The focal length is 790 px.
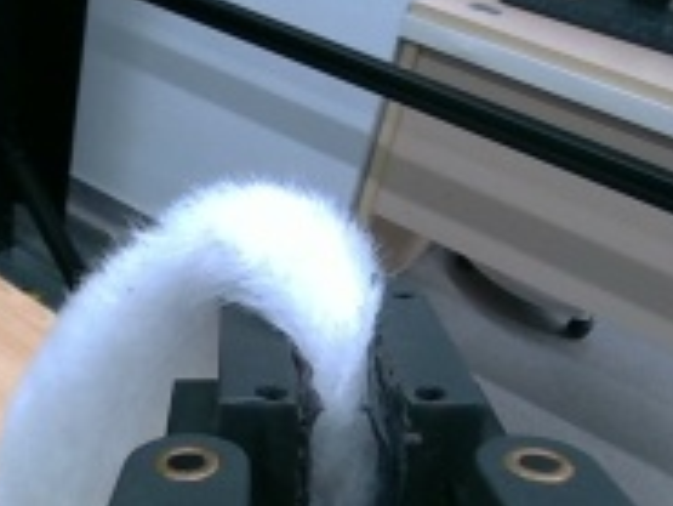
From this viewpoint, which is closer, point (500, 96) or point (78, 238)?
point (500, 96)

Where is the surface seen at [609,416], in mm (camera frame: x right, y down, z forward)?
(578, 352, 1749)

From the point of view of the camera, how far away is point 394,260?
6.349 feet

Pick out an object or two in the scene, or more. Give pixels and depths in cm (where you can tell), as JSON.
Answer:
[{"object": "fabric", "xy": [245, 271]}, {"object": "horizontal black bar", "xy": [572, 140], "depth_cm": 103.0}]

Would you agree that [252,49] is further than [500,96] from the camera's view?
Yes

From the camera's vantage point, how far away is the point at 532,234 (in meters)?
1.46

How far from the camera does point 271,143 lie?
63.78 inches

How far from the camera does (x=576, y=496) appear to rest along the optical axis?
2.63 inches

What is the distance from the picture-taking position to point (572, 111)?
4.281 feet

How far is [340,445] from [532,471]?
0.085 ft

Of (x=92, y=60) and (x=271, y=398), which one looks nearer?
(x=271, y=398)

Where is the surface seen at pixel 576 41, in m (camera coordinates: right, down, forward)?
(0.389, -0.345, 1.360)

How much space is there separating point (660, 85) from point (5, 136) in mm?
1194

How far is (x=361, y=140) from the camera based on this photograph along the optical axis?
151.9 cm

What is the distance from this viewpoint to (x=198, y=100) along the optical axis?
1.66 meters

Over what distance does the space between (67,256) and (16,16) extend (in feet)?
1.56

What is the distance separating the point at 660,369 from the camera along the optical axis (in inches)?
77.06

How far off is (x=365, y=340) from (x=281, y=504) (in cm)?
2.6
